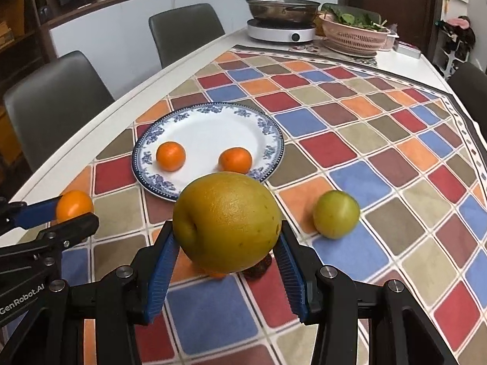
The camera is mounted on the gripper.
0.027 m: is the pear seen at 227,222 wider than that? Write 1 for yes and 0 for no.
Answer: 1
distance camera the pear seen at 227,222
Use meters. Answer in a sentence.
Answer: By my estimate, the pear seen at 227,222 is 0.087 m from the camera.
